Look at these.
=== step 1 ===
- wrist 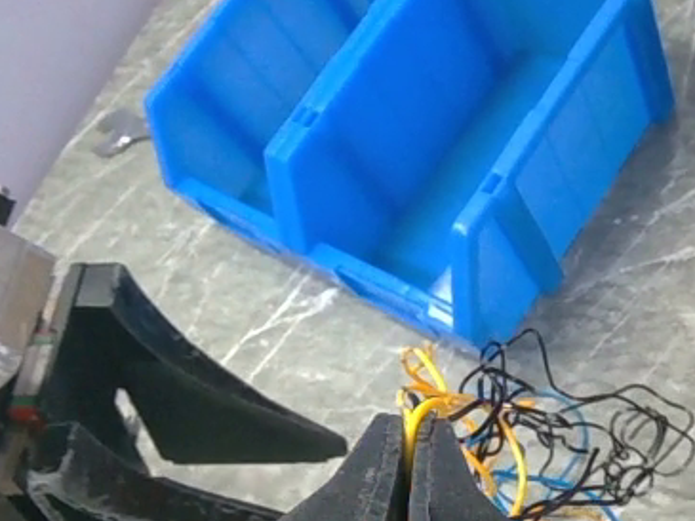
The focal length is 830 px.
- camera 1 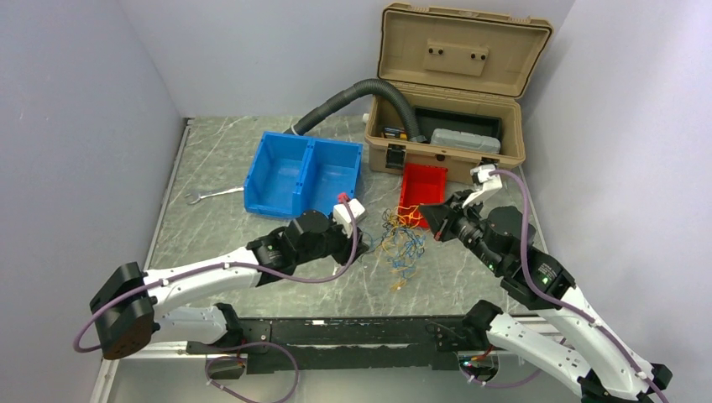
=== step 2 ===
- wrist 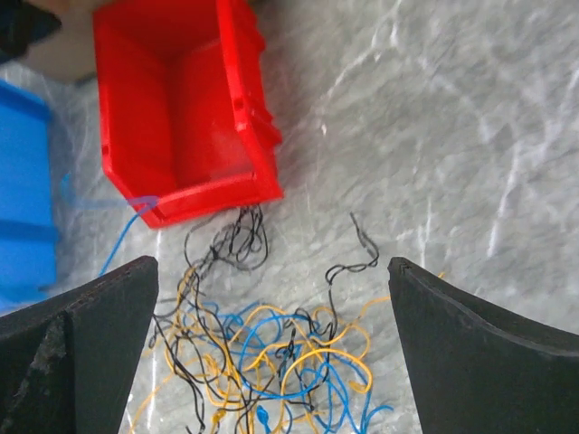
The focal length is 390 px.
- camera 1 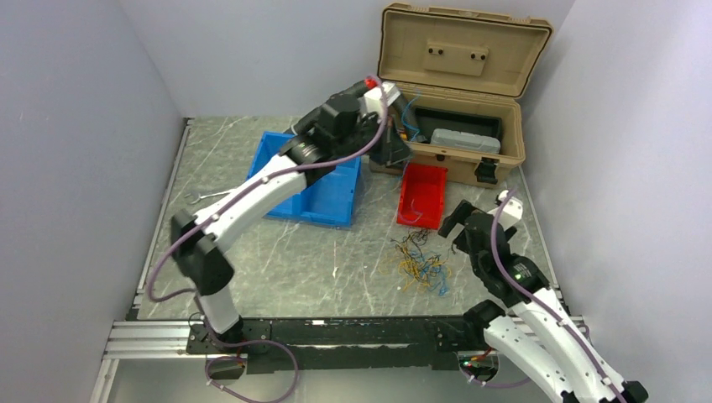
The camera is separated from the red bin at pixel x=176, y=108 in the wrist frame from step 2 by 369 mm.
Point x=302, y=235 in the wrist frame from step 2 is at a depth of 317 mm.
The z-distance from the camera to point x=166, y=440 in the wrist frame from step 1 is 324 mm.
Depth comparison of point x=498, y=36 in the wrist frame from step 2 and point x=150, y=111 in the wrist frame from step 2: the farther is point x=150, y=111 in the wrist frame from step 2.
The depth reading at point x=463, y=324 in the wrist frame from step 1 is 442 mm.
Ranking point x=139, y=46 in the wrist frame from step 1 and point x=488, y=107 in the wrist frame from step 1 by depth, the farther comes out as point x=139, y=46 in the wrist frame from step 1.
